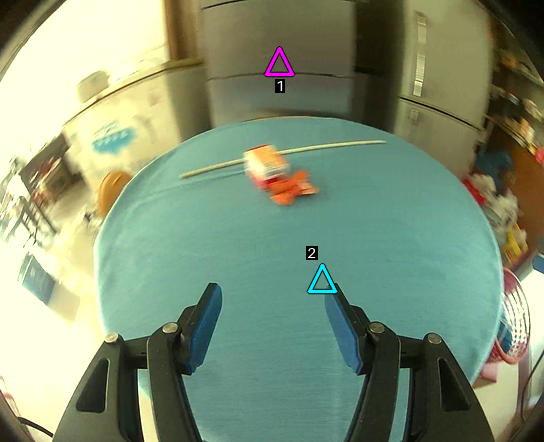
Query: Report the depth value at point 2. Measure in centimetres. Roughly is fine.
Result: 23
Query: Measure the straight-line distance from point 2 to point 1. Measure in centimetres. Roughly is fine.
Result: 73
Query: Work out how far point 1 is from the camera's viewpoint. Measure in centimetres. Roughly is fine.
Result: 56
